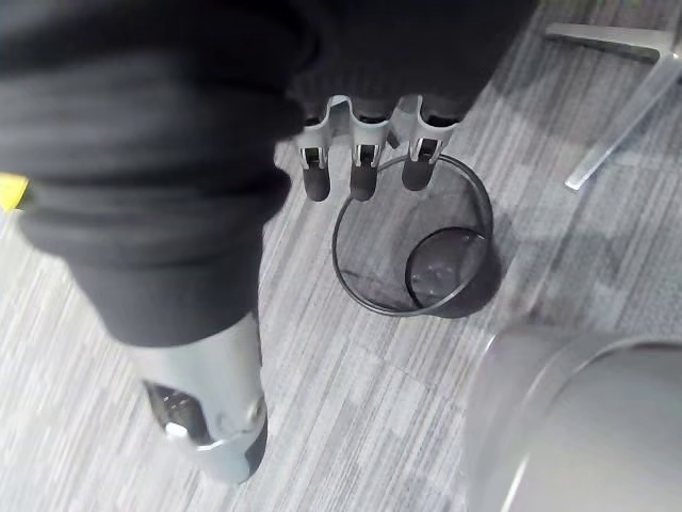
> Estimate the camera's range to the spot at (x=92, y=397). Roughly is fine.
1.22 m
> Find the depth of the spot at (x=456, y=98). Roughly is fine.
0.09 m
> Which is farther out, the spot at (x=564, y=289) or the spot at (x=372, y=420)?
the spot at (x=372, y=420)
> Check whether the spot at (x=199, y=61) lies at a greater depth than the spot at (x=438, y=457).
no
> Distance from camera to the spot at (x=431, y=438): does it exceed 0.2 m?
yes
